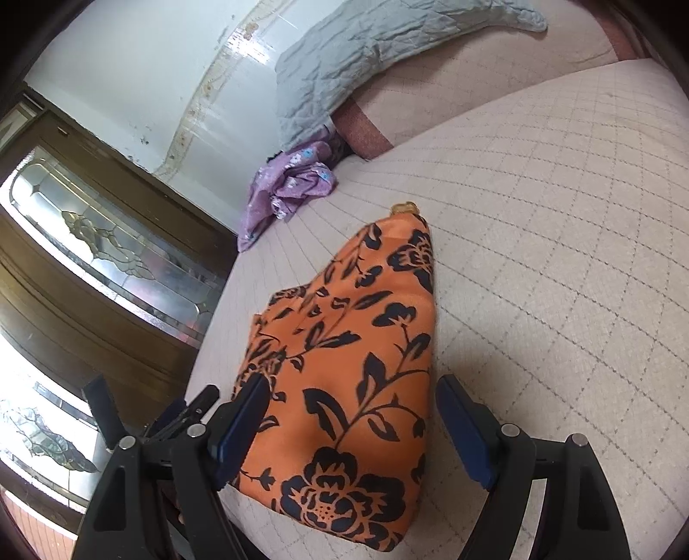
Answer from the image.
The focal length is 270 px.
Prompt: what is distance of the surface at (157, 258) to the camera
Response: around 0.913 m

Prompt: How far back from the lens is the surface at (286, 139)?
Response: around 0.502 m

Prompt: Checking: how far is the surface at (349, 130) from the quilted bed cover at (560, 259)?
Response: around 0.532 m

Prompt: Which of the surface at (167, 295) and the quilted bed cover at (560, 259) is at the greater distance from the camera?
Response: the surface at (167, 295)

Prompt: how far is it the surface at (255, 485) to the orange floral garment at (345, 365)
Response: around 0.123 m

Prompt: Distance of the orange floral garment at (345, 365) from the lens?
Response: around 0.174 m

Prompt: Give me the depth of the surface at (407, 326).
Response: around 0.173 m

